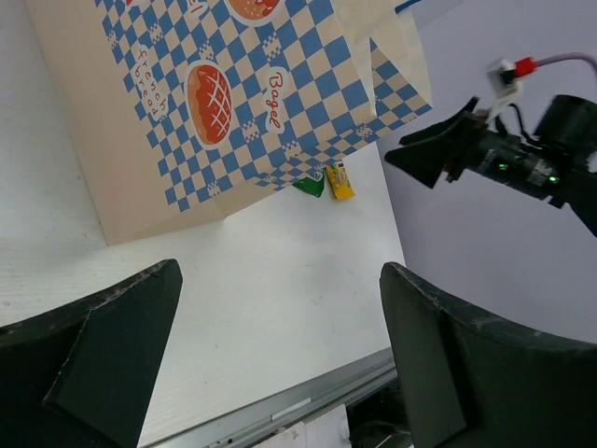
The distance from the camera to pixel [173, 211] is 29 cm.
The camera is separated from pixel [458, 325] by 8 cm.
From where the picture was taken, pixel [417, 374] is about 11 cm away.
